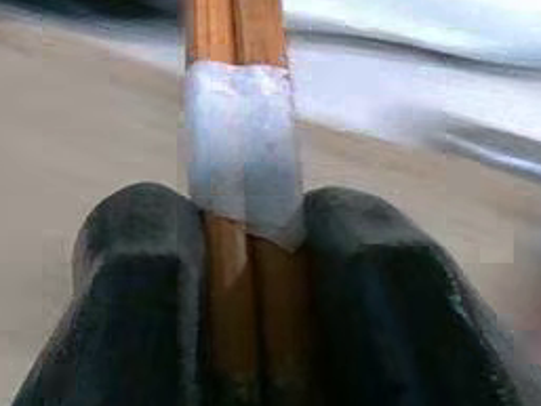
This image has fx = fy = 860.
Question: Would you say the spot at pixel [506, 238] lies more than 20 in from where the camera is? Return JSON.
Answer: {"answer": false}

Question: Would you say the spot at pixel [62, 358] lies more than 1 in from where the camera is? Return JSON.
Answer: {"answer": true}

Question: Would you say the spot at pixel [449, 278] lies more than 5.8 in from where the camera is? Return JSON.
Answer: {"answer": false}

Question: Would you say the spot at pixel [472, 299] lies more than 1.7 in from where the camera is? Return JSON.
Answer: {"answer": true}

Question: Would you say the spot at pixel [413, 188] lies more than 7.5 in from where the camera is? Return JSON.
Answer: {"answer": true}

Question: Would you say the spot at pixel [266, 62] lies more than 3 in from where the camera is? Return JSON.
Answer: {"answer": true}

